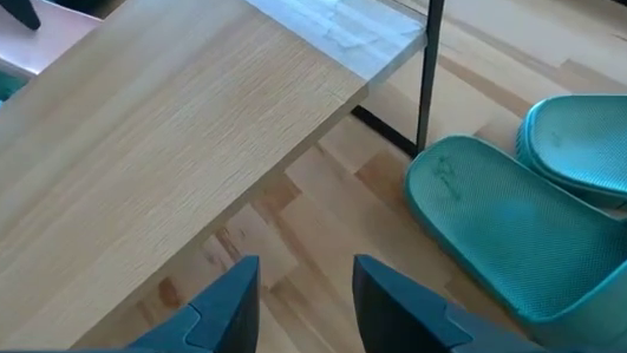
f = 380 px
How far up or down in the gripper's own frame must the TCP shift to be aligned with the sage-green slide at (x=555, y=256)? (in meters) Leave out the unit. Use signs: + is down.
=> 0.065
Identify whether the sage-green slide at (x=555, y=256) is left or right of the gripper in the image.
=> right
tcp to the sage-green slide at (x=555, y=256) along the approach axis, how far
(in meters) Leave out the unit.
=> 0.129
